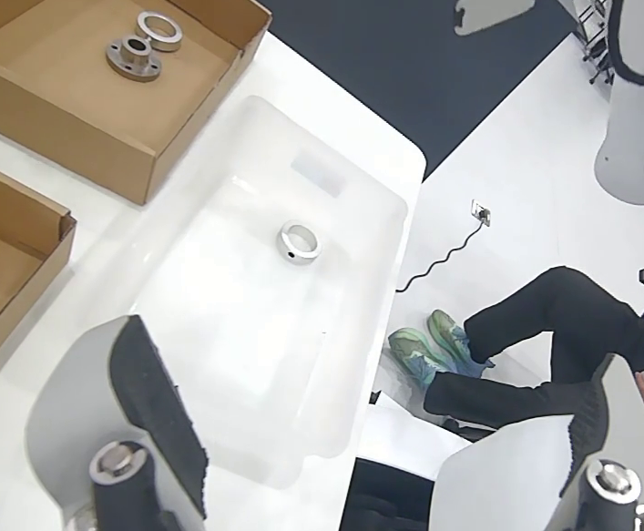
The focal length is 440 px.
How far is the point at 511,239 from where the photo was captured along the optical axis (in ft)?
7.308

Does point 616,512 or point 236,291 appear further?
point 236,291

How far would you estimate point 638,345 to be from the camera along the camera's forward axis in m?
1.085

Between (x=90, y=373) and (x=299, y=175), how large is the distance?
1.404 feet

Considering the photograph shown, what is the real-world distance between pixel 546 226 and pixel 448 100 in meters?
1.683

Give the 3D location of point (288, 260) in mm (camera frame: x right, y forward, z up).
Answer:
(-36, 490, 4)

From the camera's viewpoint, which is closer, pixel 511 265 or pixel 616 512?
pixel 616 512

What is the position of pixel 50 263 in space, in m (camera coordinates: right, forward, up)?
(-0.193, 0.332, 0.001)

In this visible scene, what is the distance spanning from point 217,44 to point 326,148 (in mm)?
265

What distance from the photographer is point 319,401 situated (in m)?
0.410

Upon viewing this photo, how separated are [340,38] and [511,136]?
2111mm

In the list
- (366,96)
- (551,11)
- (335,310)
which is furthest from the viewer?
(366,96)

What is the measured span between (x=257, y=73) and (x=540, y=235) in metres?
2.237

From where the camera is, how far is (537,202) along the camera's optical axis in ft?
8.615

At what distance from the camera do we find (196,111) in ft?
1.480

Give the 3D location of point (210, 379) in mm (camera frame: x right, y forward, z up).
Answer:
(-97, 383, -99)

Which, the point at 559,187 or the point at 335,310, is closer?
the point at 335,310

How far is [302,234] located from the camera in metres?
0.516

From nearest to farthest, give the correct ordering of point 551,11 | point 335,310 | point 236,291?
point 236,291 < point 335,310 < point 551,11

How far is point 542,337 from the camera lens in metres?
1.857

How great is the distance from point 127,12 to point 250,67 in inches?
5.94

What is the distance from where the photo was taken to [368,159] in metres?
0.666

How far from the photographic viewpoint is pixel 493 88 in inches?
44.15
